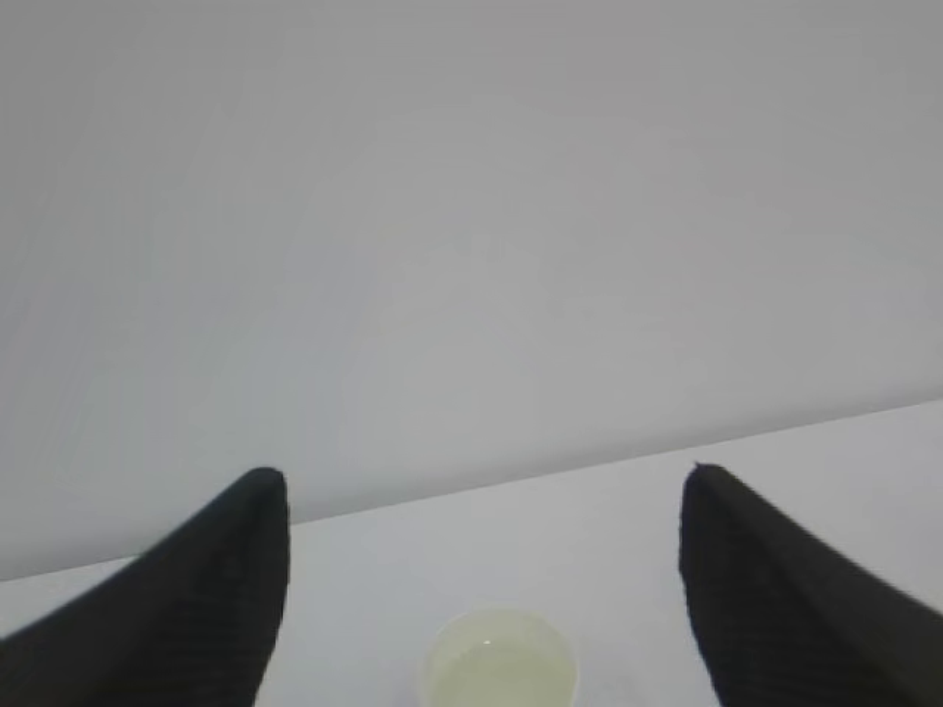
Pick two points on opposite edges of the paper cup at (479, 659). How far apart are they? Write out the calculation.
Physical size ≈ 6.5 cm
Edge pixels: (428, 659), (573, 659)
Size in the image = 573 − 428 = 145 px
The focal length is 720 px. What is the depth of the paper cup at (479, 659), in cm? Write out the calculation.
Depth = focal length × physical size ÷ size in the image = 720 × 6.5 ÷ 145 = 32.3 cm
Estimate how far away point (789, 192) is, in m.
0.528
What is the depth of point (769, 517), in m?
0.095
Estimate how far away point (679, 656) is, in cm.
41.7
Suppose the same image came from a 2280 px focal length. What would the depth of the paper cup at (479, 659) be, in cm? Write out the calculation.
Depth = focal length × physical size ÷ size in the image = 2280 × 6.5 ÷ 145 = 102.2 cm
